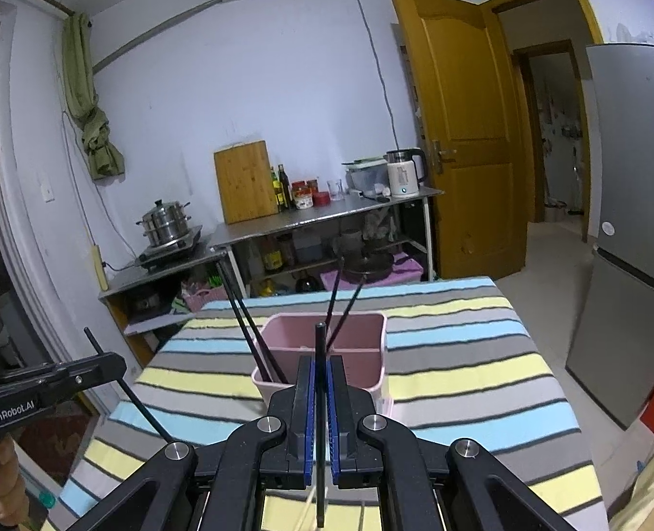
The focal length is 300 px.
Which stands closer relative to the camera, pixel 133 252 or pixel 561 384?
pixel 561 384

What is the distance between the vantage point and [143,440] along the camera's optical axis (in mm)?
345

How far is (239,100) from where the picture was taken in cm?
148.5

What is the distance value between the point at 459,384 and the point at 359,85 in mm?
1762

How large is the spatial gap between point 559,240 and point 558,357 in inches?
68.39

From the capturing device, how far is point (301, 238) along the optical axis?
1695 mm

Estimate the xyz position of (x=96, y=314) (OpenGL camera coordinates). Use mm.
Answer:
(-1129, -216, -1124)

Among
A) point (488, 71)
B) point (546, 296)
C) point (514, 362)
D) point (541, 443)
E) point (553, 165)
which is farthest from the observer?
point (553, 165)

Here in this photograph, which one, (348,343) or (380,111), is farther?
(380,111)

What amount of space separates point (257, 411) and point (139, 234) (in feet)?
5.36

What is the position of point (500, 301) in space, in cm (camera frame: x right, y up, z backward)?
(35.0, -6.6, -52.4)

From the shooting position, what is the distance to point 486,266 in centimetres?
180.5

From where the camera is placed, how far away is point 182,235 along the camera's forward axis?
1360 mm

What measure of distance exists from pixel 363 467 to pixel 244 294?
4.600ft

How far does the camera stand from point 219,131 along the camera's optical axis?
1.52 meters

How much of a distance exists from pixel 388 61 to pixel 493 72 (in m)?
0.68

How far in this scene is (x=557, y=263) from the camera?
6.225ft

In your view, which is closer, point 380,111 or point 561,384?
point 561,384

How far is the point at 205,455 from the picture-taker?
0.207ft

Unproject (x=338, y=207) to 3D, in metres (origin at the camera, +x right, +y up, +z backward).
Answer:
(0.059, 0.291, -1.478)

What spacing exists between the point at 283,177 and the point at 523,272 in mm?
1814

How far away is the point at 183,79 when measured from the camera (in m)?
1.36

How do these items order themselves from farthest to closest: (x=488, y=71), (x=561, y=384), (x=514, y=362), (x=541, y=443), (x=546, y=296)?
(x=546, y=296) > (x=488, y=71) > (x=561, y=384) > (x=514, y=362) > (x=541, y=443)
